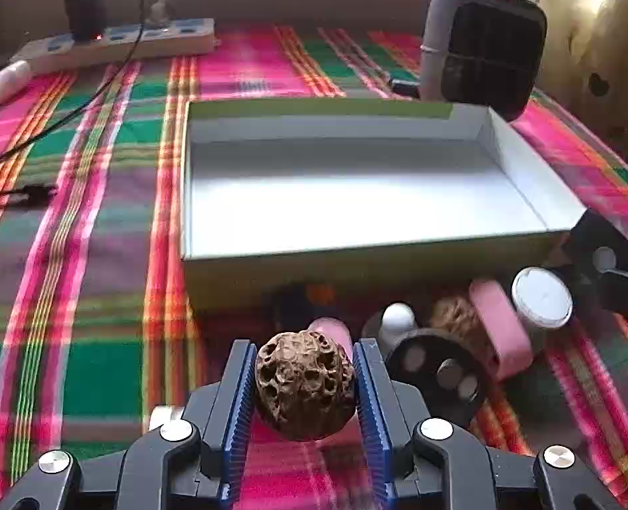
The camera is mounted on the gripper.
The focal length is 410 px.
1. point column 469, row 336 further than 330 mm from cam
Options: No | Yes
No
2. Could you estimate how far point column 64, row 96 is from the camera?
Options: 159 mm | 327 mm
327 mm
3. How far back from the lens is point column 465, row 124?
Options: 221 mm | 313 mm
313 mm
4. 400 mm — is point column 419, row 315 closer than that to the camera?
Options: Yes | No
Yes
